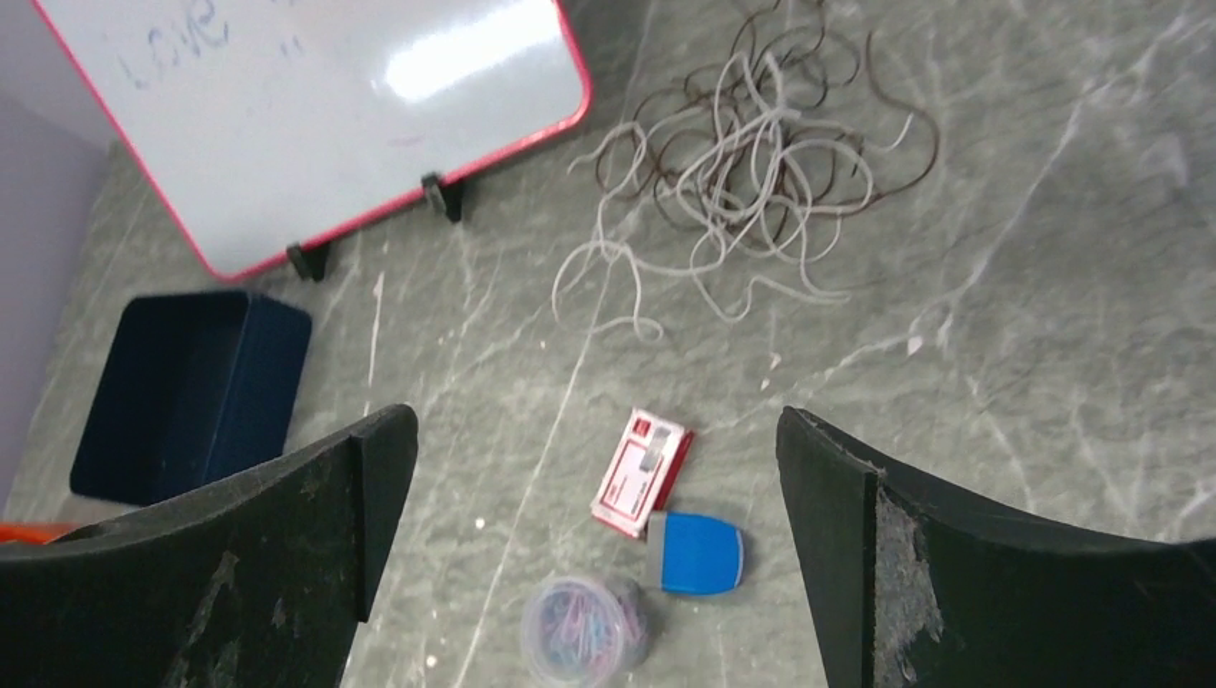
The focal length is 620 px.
depth from camera, the red-and-white box at pixel 651,450 vs the navy bin at pixel 204,364: closer
The vertical direction in the picture that takes the whiteboard at pixel 288,106 to the red-and-white box at pixel 651,450 is down.
Centring the whiteboard at pixel 288,106 horizontally in the photo means moving it to the right.
To get to the spot where the whiteboard at pixel 288,106 is, the navy bin at pixel 204,364 should go, by the camera's axes, 0.138 metres right, 0.210 metres up and 0.105 metres back.
With the red-and-white box at pixel 651,450 as the reference, the whiteboard at pixel 288,106 lies to the left in the picture.
